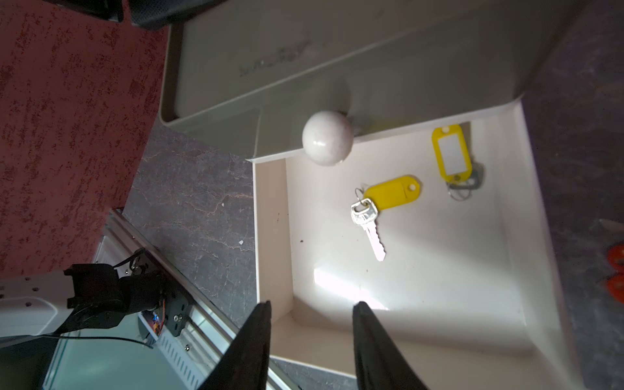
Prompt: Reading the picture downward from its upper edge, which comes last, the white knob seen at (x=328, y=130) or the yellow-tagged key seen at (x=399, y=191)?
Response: The yellow-tagged key.

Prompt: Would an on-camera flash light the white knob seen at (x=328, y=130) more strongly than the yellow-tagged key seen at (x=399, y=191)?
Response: Yes.

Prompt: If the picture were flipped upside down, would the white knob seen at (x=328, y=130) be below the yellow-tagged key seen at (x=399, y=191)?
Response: Yes.

